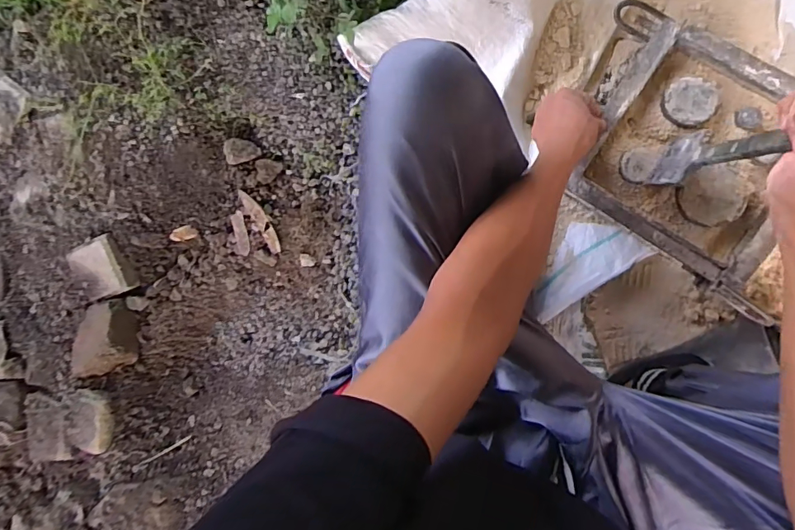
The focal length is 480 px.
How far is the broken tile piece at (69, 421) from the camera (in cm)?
82.2
